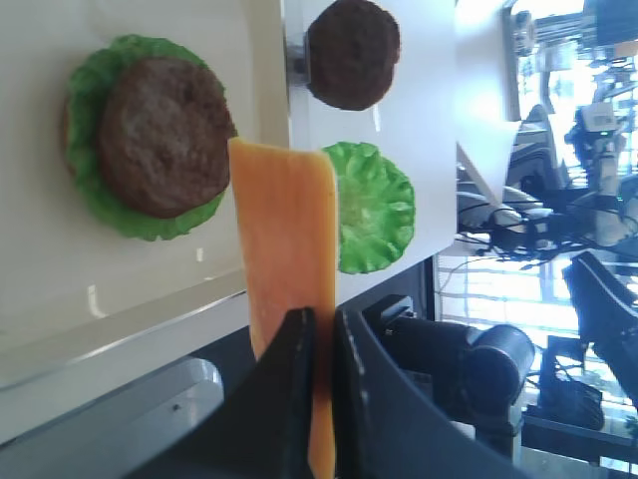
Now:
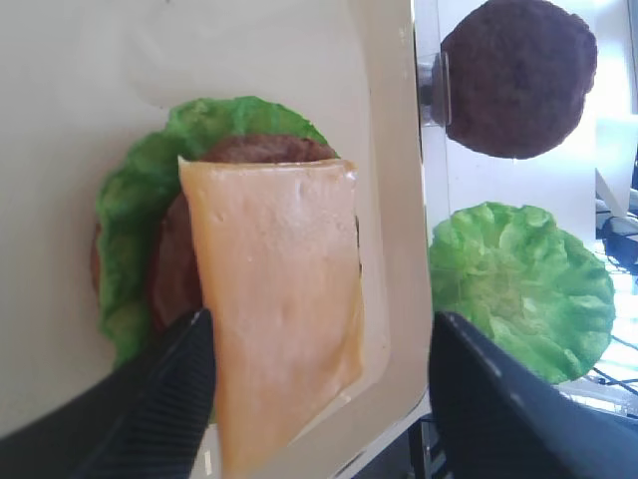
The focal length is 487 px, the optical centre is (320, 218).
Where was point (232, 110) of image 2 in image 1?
[151, 43]
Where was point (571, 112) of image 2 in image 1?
[385, 74]
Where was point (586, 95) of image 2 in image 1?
[394, 64]
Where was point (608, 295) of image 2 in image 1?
[410, 200]
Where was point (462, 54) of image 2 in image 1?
[321, 36]
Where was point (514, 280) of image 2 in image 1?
[356, 197]
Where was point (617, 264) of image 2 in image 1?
[501, 251]
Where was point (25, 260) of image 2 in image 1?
[21, 117]
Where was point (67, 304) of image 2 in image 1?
[44, 150]
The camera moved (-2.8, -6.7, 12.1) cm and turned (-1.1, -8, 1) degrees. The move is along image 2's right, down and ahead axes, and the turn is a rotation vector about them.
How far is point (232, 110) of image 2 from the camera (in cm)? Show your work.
Match in image 1: (151, 43)
Lens distortion: small
Corrected for the turn = (151, 43) rotated by (1.1, 8, -1) degrees = (220, 42)
Shift in y = 42 − 110 = -68 px
Pixels from centre = 42 − 218 = -176 px
Depth = (focal length × move down − pixels from centre × move ahead) ÷ shift = (487 × (-6.7) − (-176) × 12.1) ÷ (-68) = (-3262.9 − (-2129.6)) ÷ (-68) = -1133.3 ÷ (-68) = 16.7 cm
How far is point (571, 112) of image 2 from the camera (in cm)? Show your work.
Match in image 1: (385, 74)
Lens distortion: small
Corrected for the turn = (385, 74) rotated by (1.1, 8, -1) degrees = (454, 58)
Shift in x = 454 − 571 = -117 px
Pixels from centre = 454 − 320 = 134 px
Depth = (focal length × move right − pixels from centre × move ahead) ÷ shift = (487 × (-2.8) − 134 × 12.1) ÷ (-117) = (-1363.6 − 1621.4) ÷ (-117) = -2985 ÷ (-117) = 25.5 cm
